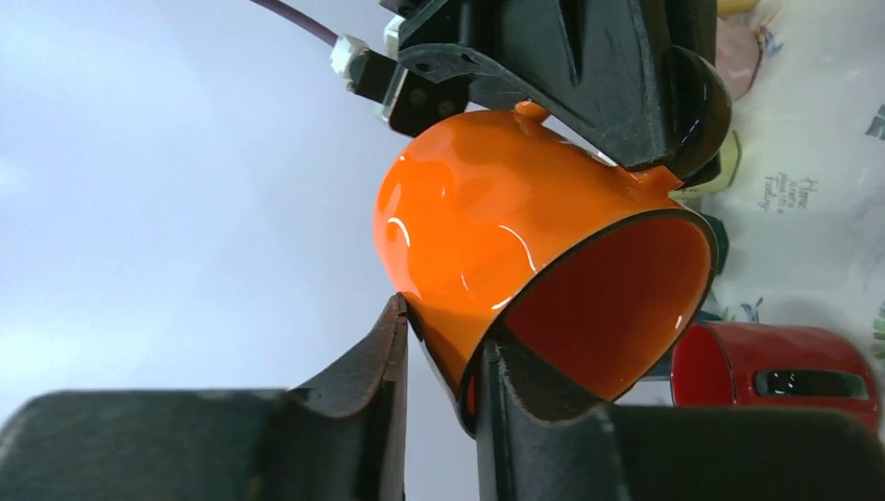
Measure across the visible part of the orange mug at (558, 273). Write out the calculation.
Actual size ≈ 10.8 cm
Edge pixels: (476, 112), (620, 393)
Apparent size = √((620 - 476)² + (393 - 112)²) = 316 px
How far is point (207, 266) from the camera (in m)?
0.586
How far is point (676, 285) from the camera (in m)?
0.149
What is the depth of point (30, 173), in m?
0.581
